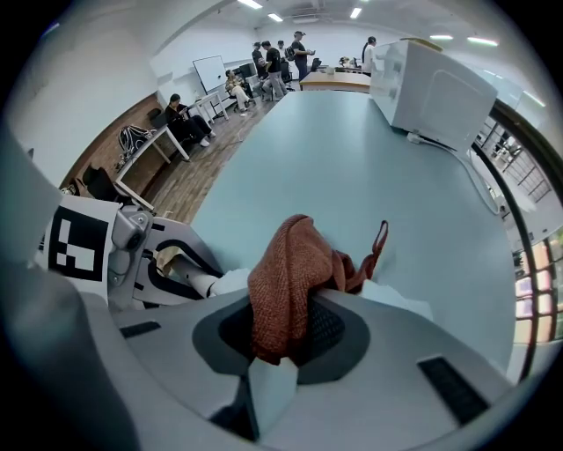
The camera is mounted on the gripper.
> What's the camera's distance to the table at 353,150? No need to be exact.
0.26 m.
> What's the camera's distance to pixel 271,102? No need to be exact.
3.08 m.
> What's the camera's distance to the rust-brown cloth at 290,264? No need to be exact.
0.09 m.
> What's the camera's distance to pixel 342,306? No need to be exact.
0.07 m.
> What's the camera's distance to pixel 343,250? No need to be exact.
0.17 m.
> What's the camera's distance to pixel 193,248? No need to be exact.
0.14 m.
